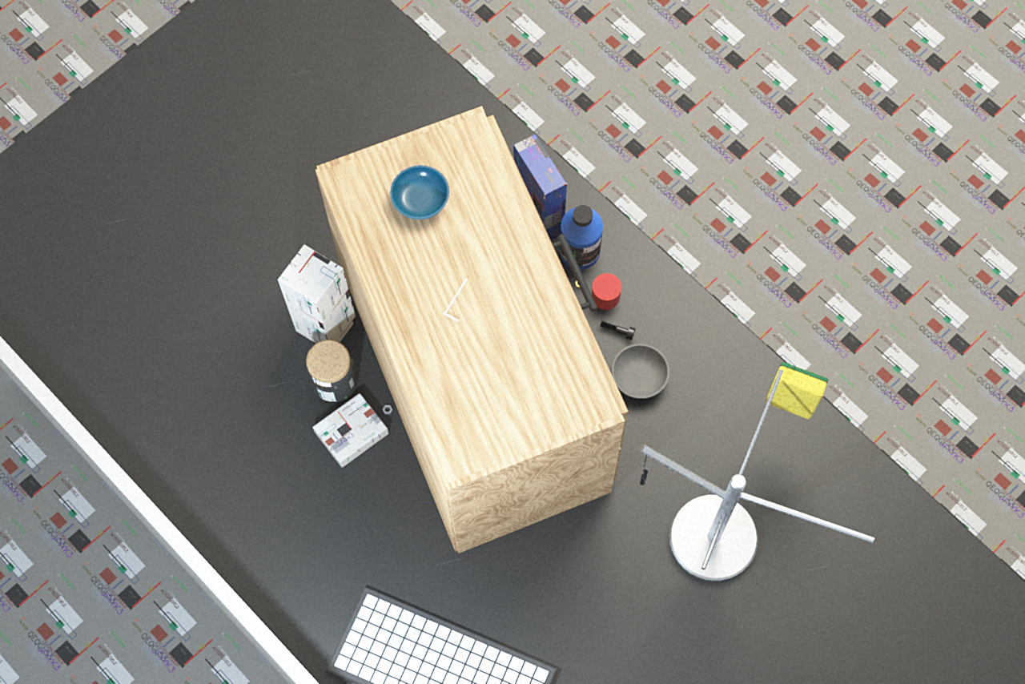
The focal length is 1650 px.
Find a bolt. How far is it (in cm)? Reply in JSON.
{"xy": [619, 329], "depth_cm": 251.9}
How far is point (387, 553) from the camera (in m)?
2.413
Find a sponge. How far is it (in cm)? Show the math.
Position in the image: (797, 390)
Opposite edges: (773, 381), (820, 399)
Span in pixels = √((820 - 773)² + (399 - 381)²) = 50 px
True span ≈ 6.8 cm
Distance from the camera = focal length × true span / span in pixels = 1650 × 6.8 / 50 = 224.4 cm
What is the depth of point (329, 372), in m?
2.407
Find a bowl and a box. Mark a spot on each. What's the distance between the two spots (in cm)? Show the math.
Bowl: pixel (420, 192), depth ≈ 223.3 cm
Box: pixel (351, 430), depth ≈ 245.1 cm
Gap in the image plane ≈ 35.3 cm
Depth gap = 245.1 - 223.3 = 21.8 cm
Distance = √(gap in the image plane² + depth gap²) = √(35.3² + 21.8²) = 41.5 cm
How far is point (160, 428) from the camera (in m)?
2.483
